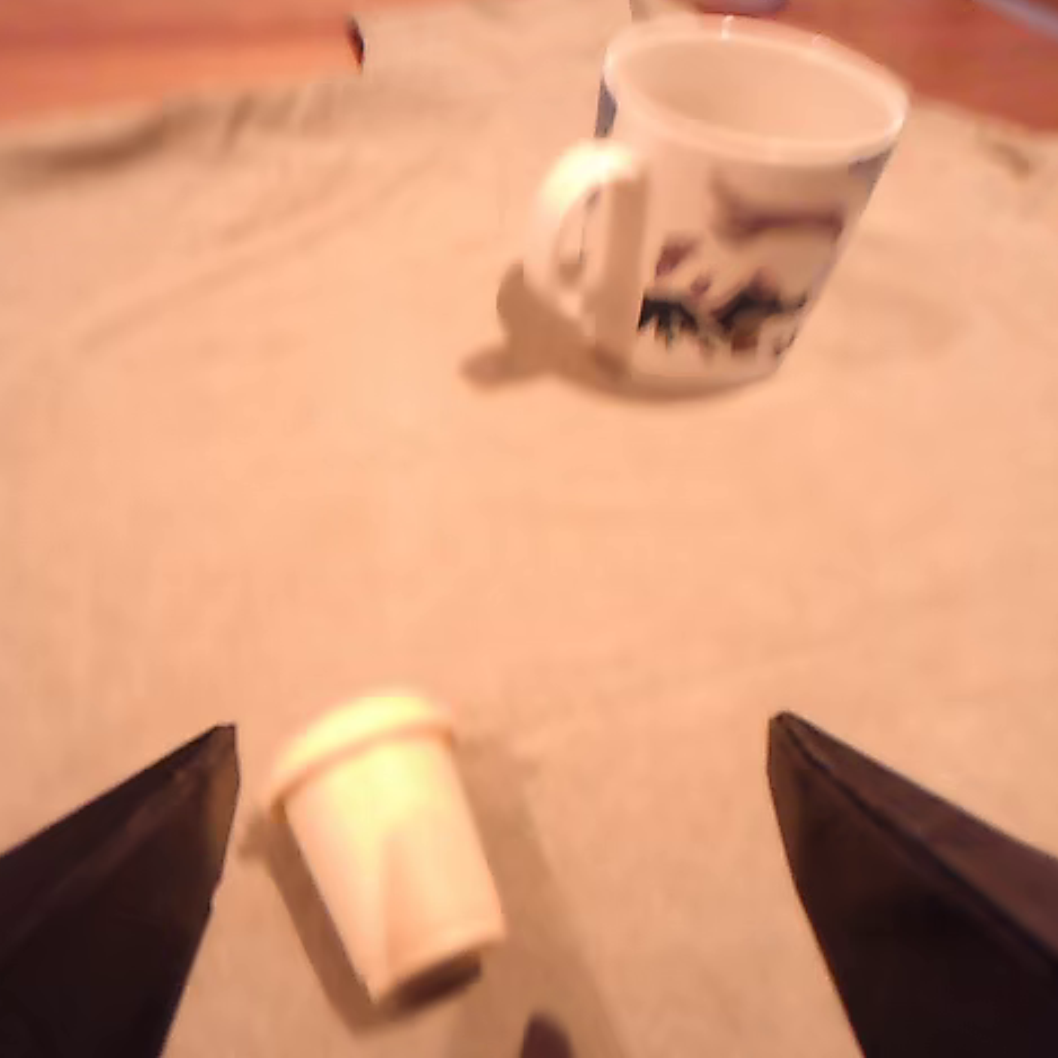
Edge to edge, the coffee cup spans seventy-six millimetres.
The true length of the coffee cup, not its pixel size, is one hundred eleven millimetres.
